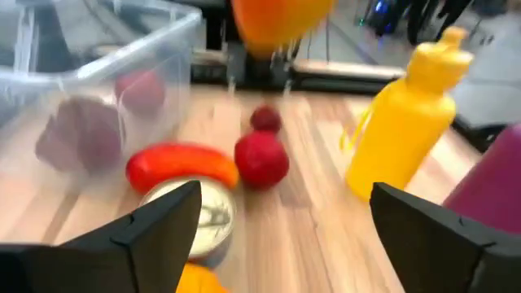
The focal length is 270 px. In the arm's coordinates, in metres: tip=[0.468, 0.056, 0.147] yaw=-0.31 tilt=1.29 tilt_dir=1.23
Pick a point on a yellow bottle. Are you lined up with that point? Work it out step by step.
Yellow bottle: pixel (409, 114)
Where the gripper would land, going straight down: below the picture
Error right in the picture ≈ 0.137 m
Error up in the picture ≈ 0.147 m
Picture right, in the arm's axes = (cos(yaw), sin(yaw)) = (cos(-0.31), sin(-0.31)) = (0.952, -0.305)
Picture up, in the arm's axes = (-sin(yaw), cos(yaw)) = (0.305, 0.952)
Move = error right × picture right + error up × picture up = 0.137 × (0.952, -0.305) + 0.147 × (0.305, 0.952) = (0.175, 0.098) m
Target = tip + move = (0.468, 0.056) + (0.175, 0.098) = (0.643, 0.154) m
Length of the move = √(0.175² + 0.098²) = 0.201 m
Lined up (within 0.02 m)? 0.201 ≥ 0.02, so no
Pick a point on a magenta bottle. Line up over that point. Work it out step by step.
Magenta bottle: pixel (483, 198)
Where the gripper would land, going straight down: below the picture
Error right in the picture ≈ 0.222 m
Error up in the picture ≈ 0.103 m
Picture right, in the arm's axes = (cos(yaw), sin(yaw)) = (cos(-0.31), sin(-0.31)) = (0.952, -0.305)
Picture up, in the arm's axes = (-sin(yaw), cos(yaw)) = (0.305, 0.952)
Move = error right × picture right + error up × picture up = 0.222 × (0.952, -0.305) + 0.103 × (0.305, 0.952) = (0.243, 0.030) m
Target = tip + move = (0.468, 0.056) + (0.243, 0.030) = (0.711, 0.086) m
Length of the move = √(0.243² + 0.030²) = 0.245 m
Lined up before the move (within 0.02 m)? 0.245 ≥ 0.02, so no
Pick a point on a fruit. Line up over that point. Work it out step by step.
Fruit: pixel (261, 155)
Where the gripper would land, going straight down: below the picture
Error right in the picture ≈ 0.001 m
Error up in the picture ≈ 0.157 m
Picture right, in the arm's axes = (cos(yaw), sin(yaw)) = (cos(-0.31), sin(-0.31)) = (0.952, -0.305)
Picture up, in the arm's axes = (-sin(yaw), cos(yaw)) = (0.305, 0.952)
Move = error right × picture right + error up × picture up = 0.001 × (0.952, -0.305) + 0.157 × (0.305, 0.952) = (0.049, 0.149) m
Target = tip + move = (0.468, 0.056) + (0.049, 0.149) = (0.517, 0.205) m
Length of the move = √(0.049² + 0.149²) = 0.157 m
Lined up before the move (within 0.02 m)? 0.157 ≥ 0.02, so no
